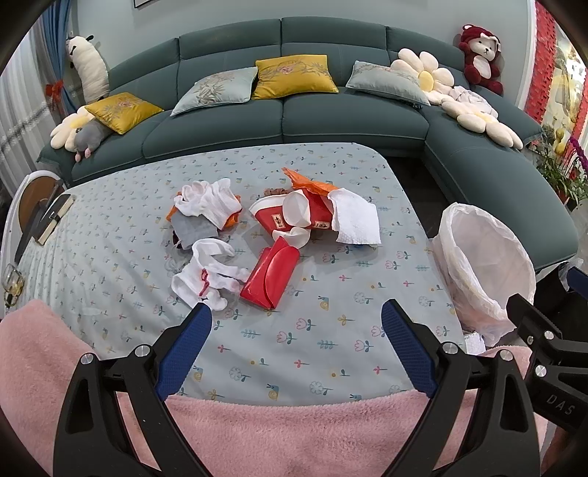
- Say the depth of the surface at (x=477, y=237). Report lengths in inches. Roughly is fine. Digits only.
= 16
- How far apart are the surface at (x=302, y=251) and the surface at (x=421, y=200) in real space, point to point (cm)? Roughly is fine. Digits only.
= 98
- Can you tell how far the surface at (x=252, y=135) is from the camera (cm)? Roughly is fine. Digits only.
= 88
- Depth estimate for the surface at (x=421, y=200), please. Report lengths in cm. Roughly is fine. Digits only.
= 105
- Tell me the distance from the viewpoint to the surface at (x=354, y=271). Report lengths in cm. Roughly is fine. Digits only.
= 32
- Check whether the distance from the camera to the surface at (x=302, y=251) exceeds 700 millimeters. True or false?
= false
